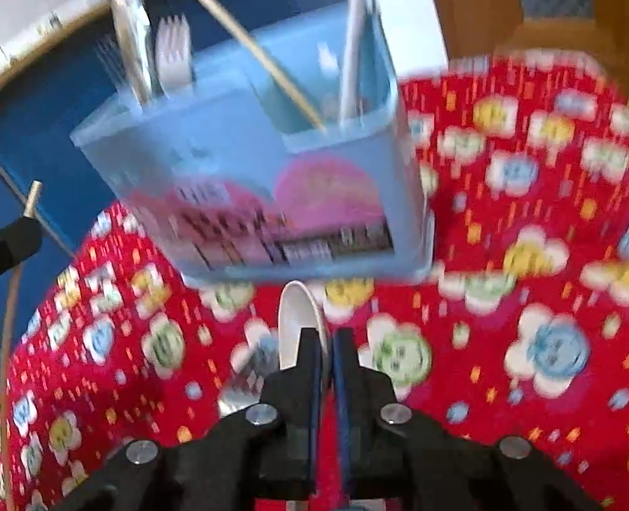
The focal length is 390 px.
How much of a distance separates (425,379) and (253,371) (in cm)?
9.1

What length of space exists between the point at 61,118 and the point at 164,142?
1.811ft

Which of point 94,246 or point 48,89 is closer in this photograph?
point 94,246

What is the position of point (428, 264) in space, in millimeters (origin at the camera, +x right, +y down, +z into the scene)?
(66, 5, 220)

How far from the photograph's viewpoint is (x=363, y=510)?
0.14 m

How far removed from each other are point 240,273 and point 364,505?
159mm

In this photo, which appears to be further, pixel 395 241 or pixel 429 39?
pixel 429 39

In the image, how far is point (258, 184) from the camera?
0.593 ft

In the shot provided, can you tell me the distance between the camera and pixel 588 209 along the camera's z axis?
0.19m

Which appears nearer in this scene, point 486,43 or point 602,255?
point 602,255

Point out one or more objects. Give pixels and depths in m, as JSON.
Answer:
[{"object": "cloth", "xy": [575, 307], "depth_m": 0.150}, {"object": "white spoon", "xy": [298, 314], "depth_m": 0.158}, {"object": "holder", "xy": [253, 182], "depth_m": 0.181}]

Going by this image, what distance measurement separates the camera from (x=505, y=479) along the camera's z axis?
0.06 meters

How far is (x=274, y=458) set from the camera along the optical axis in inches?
2.92

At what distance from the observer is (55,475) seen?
0.644 ft

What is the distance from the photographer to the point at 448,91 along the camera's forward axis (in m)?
0.32

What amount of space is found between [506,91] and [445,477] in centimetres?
33.3

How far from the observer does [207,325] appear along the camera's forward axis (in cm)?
23.3

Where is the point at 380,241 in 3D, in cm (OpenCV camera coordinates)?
(3.4, -0.7, 19.9)
